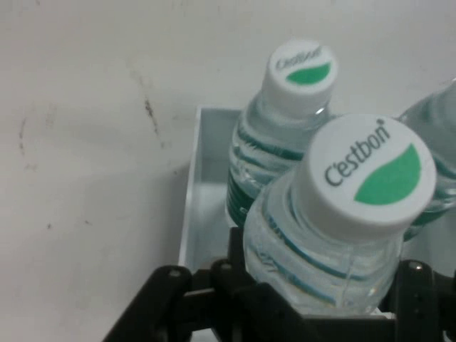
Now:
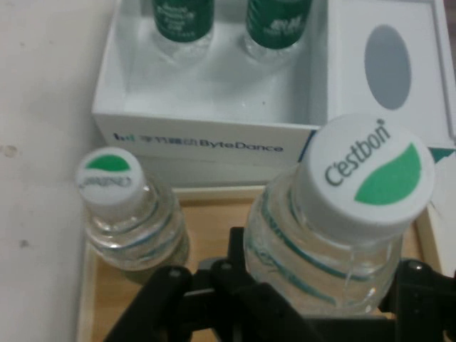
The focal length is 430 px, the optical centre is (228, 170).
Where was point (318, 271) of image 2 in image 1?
moved
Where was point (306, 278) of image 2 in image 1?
moved
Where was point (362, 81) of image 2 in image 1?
out of view
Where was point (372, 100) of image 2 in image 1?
out of view
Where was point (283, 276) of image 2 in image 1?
moved
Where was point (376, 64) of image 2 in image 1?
out of view
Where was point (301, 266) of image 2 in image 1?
moved
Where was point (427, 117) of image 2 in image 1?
out of view
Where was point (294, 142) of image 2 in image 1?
out of view
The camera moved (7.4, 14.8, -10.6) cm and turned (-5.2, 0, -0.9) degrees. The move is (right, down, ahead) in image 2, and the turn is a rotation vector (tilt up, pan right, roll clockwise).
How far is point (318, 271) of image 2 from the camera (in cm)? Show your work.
In image 1: it moved, so can't triangulate
Depth by eye ≈ 12.5 cm
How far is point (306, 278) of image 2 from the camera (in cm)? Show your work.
In image 1: it moved, so can't triangulate
Depth by eye ≈ 12.9 cm
